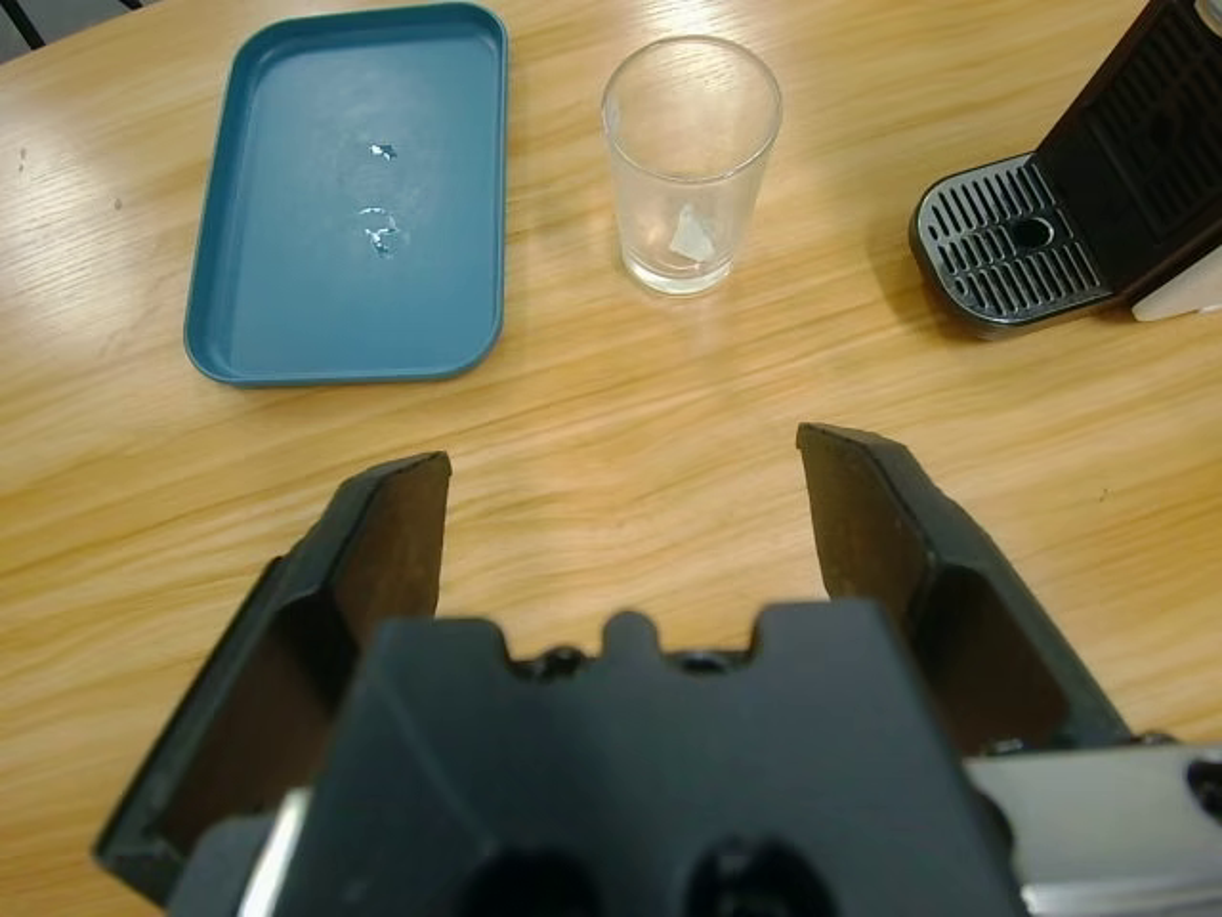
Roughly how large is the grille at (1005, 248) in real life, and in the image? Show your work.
True size ~ 8.1 cm
Opposite edges: (967, 173), (1040, 318)
Apparent size = sqrt((1040 - 967)**2 + (318 - 173)**2) = 162 px
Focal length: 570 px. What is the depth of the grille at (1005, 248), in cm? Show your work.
Depth = focal length * true size / apparent size = 570 * 8.1 / 162 = 28.5 cm
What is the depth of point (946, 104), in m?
0.32
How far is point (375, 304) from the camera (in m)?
0.30
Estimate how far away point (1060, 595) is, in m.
0.26
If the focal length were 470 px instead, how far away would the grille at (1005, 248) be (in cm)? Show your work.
Depth = focal length * true size / apparent size = 470 * 8.1 / 162 = 23.5 cm
